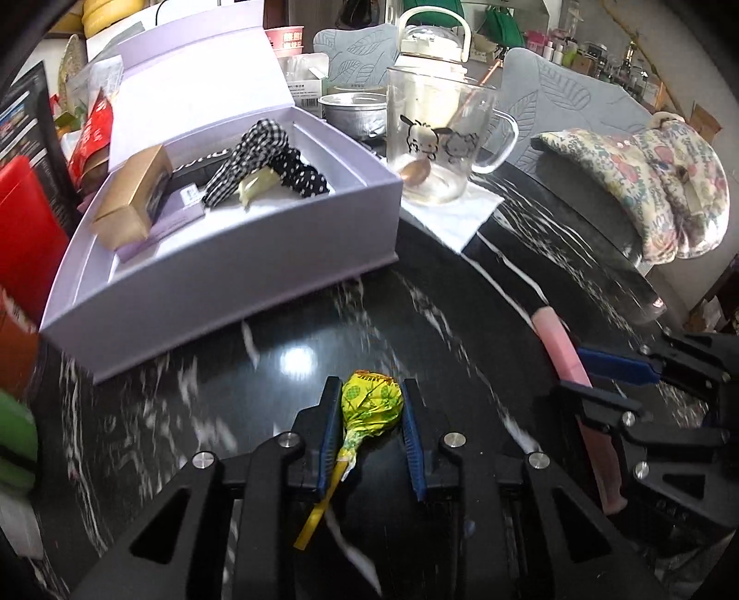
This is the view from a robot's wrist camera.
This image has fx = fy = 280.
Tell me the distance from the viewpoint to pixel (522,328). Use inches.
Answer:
About 6.1in
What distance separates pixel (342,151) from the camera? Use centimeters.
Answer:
About 18.8cm
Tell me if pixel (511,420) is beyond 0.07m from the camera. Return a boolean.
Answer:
True
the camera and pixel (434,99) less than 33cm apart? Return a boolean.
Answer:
True
